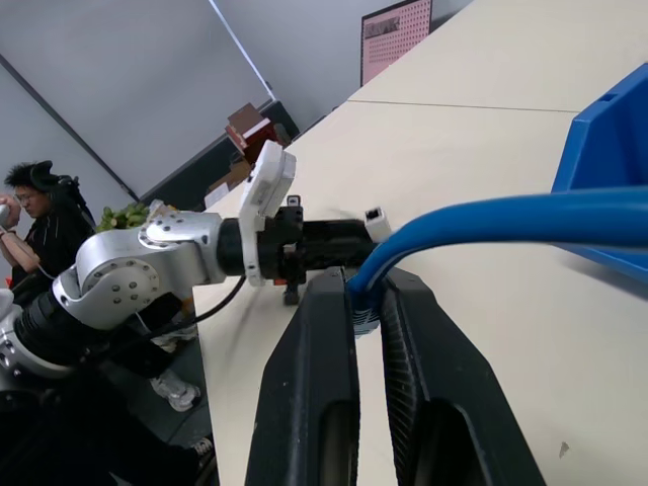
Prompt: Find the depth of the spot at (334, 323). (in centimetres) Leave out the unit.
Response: 7.1

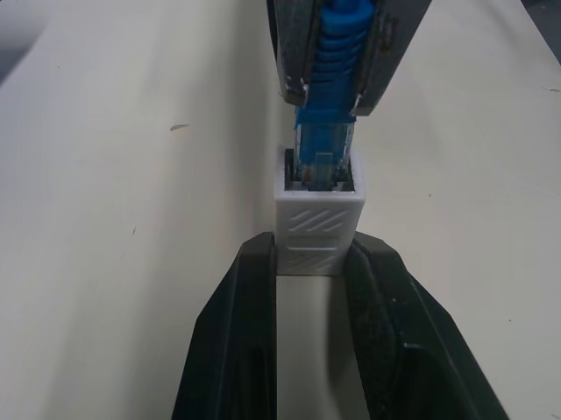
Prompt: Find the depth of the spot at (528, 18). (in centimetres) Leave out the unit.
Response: 17.4

